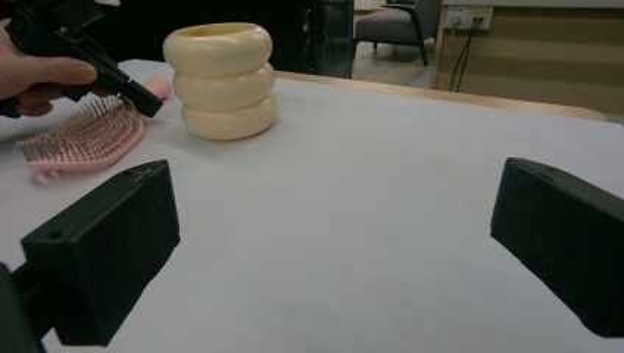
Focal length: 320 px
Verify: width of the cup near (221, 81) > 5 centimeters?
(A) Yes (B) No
(A) Yes
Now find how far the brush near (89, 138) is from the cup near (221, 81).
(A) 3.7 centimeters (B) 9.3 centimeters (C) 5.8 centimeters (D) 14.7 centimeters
(D) 14.7 centimeters
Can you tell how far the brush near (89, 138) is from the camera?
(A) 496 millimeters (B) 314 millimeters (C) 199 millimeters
(B) 314 millimeters
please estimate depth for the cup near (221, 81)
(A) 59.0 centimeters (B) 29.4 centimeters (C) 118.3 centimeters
(B) 29.4 centimeters
